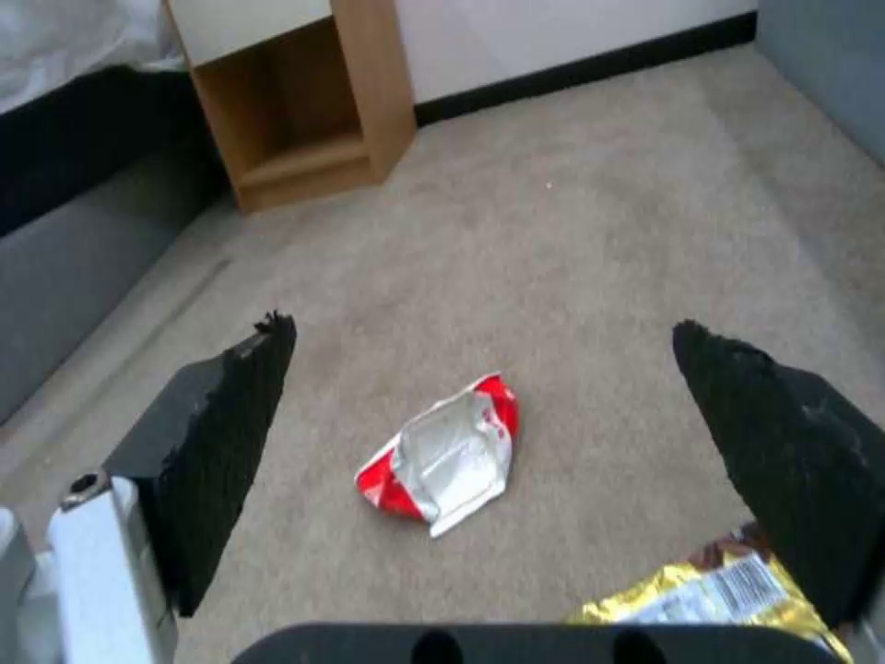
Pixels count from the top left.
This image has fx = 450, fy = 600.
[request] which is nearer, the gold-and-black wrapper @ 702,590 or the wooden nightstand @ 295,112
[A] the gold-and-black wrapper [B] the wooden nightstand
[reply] A
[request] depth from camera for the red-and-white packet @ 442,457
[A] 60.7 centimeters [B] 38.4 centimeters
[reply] B
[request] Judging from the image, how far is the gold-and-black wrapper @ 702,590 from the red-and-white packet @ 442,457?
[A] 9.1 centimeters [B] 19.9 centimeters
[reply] B
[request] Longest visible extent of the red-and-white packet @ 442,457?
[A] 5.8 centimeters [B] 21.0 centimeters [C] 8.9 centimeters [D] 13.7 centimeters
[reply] D
